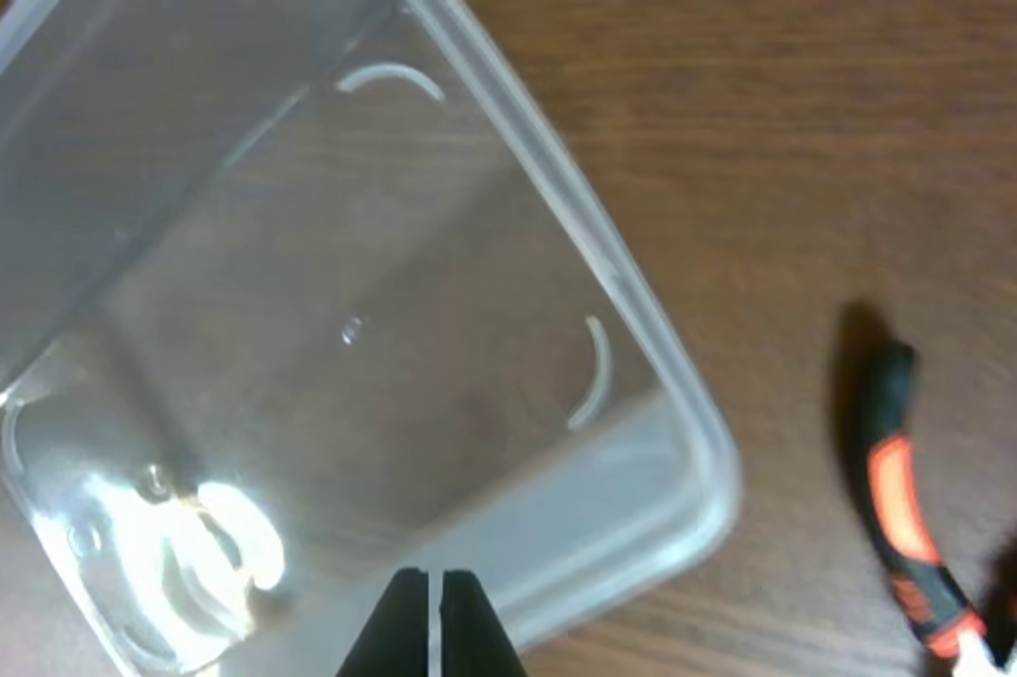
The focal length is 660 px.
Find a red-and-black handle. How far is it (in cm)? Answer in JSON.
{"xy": [931, 597], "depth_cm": 18.5}
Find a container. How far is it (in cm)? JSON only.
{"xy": [233, 251], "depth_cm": 26.3}
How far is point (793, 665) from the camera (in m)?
0.215
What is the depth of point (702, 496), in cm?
21.7
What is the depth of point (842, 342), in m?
0.197
